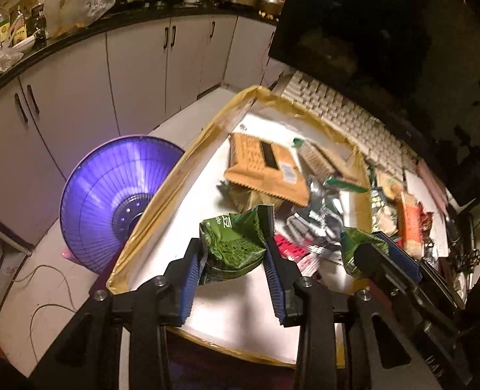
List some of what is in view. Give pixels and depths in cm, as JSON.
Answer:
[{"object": "crumpled green snack packet", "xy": [233, 242], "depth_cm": 10.9}, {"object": "purple dish-shaped fan", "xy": [115, 203], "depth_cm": 41.1}, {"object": "gold-rimmed white tray", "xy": [180, 173], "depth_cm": 14.7}]

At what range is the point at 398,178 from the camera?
0.285m

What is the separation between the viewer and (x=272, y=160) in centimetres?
19.0

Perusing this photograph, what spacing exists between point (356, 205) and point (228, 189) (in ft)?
0.508

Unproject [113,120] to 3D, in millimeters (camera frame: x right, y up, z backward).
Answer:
(-610, 363, -793)

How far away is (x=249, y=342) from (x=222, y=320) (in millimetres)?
28

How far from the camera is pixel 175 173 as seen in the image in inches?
5.48

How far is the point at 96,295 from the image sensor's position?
58 mm

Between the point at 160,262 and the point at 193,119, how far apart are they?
132.3 cm

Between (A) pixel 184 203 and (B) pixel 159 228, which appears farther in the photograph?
(A) pixel 184 203

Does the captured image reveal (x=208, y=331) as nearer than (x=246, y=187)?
Yes

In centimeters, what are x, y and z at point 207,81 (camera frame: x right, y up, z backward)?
(-24.2, 87.2, -136.0)

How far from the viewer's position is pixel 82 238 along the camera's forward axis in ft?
1.149

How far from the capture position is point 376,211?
228 mm

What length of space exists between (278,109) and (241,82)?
151.0cm

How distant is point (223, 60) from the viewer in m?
1.343

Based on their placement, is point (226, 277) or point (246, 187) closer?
point (226, 277)

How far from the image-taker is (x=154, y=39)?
2.220 feet
